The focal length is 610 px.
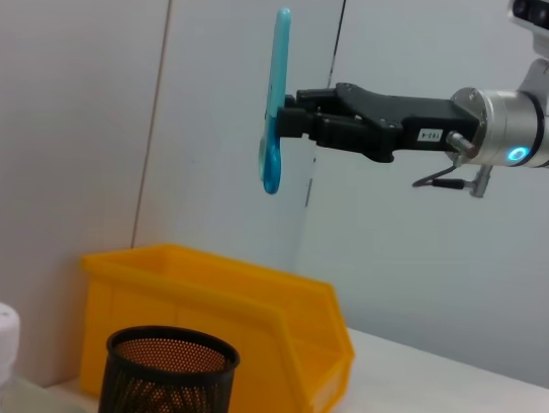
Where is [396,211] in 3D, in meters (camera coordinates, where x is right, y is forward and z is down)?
(0.180, 0.907, 0.007)

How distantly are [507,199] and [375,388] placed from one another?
0.350 metres

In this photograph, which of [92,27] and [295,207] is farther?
[295,207]

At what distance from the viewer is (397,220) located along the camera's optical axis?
2.978ft

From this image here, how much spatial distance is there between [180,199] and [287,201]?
10.58 inches

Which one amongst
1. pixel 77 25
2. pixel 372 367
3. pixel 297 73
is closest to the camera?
pixel 77 25

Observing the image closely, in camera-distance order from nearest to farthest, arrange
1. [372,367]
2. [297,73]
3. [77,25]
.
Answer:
[77,25], [372,367], [297,73]

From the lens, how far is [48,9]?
0.448 meters

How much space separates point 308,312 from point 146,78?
10.34 inches

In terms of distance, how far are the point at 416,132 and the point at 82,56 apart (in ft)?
0.873

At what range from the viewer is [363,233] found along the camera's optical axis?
926 mm

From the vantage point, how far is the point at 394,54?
2.927 feet

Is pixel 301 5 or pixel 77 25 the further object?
pixel 301 5

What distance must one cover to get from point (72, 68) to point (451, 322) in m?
0.645

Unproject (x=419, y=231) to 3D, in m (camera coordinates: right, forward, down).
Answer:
(0.210, 0.899, 0.036)

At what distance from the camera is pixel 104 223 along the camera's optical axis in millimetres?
553

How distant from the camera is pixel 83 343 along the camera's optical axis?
1.851 feet

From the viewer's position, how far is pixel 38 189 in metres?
0.477

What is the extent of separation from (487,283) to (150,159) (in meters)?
0.530

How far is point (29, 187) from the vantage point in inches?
18.45

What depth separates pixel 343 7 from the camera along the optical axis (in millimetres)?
911

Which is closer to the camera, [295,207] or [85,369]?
[85,369]

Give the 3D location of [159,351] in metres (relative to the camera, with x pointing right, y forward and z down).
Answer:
(-0.078, 0.419, 0.099)
